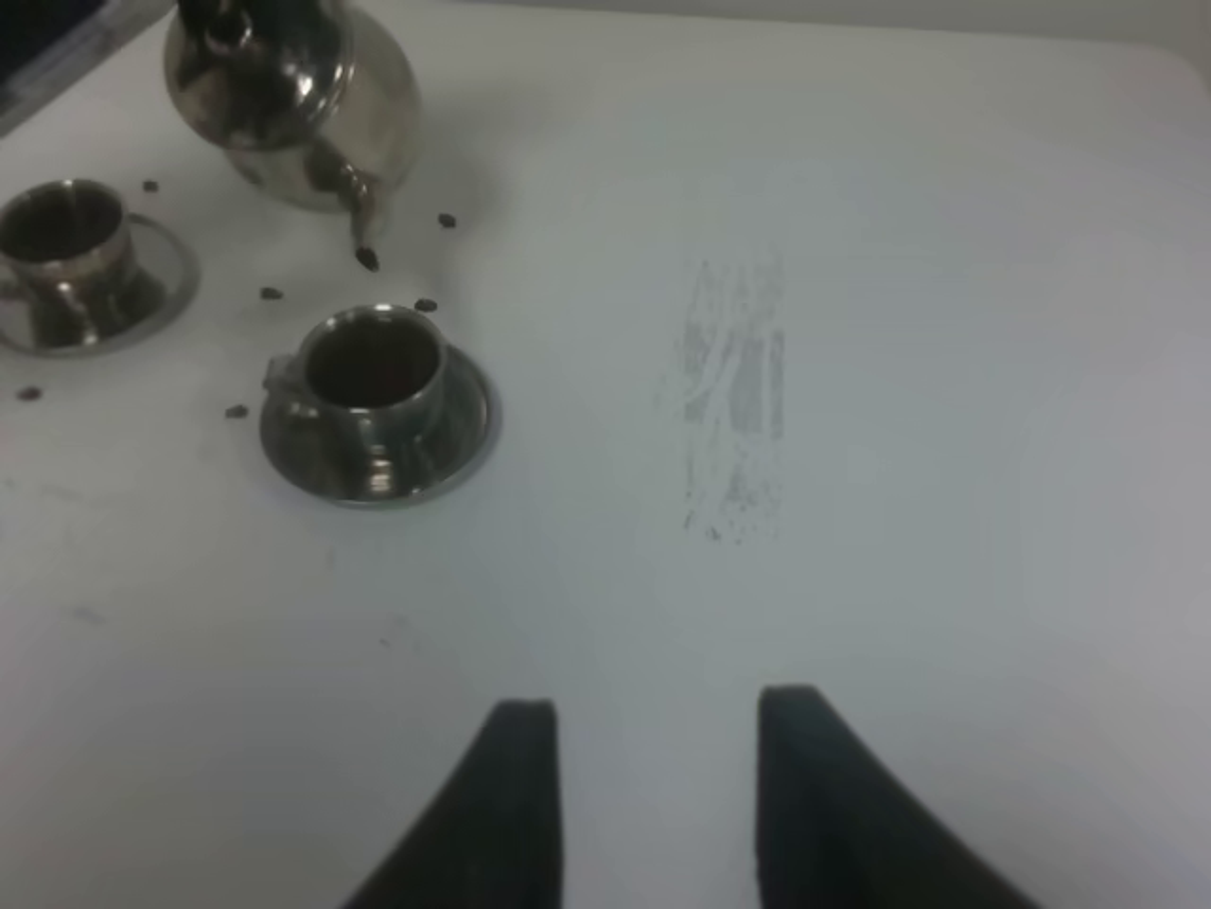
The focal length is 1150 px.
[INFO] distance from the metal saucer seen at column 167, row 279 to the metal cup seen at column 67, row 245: 0.043 meters
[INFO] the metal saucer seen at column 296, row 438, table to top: 0.016 meters
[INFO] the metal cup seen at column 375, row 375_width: 0.061 meters
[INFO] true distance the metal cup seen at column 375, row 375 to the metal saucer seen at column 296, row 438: 0.040 meters
